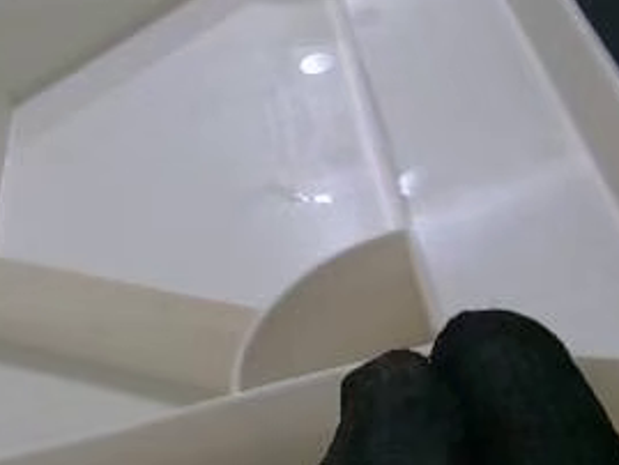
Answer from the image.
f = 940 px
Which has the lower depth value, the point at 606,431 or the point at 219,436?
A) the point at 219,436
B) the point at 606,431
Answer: B
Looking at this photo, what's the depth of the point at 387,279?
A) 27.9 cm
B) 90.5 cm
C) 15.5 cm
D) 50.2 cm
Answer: C
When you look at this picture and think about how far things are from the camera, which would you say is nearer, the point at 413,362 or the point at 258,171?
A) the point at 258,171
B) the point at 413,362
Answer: B
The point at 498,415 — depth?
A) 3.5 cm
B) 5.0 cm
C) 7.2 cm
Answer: C
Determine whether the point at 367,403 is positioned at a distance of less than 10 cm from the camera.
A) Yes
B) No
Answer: A
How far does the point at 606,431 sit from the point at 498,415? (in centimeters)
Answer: 0.8 cm
